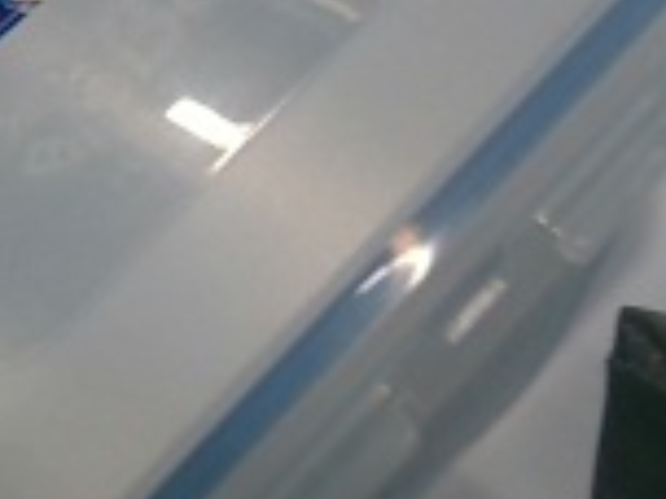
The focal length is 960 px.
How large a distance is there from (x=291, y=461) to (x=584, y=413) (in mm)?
66

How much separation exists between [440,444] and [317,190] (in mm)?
55

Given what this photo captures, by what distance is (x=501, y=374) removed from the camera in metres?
0.161

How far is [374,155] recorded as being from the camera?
0.126 metres

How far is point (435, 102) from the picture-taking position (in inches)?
5.02

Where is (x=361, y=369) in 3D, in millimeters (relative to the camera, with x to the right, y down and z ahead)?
(3, 14, 108)

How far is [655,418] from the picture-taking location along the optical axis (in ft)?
0.290

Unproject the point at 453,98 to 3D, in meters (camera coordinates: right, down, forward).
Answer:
(0.015, -0.019, 0.127)

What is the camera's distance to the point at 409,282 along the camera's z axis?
10.8 cm

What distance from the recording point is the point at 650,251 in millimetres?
167

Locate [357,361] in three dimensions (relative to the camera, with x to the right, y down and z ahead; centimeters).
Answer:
(0.2, 1.3, 10.7)

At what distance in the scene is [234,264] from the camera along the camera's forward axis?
12.3 centimetres

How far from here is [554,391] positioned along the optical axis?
0.519ft

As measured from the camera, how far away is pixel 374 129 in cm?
12.8
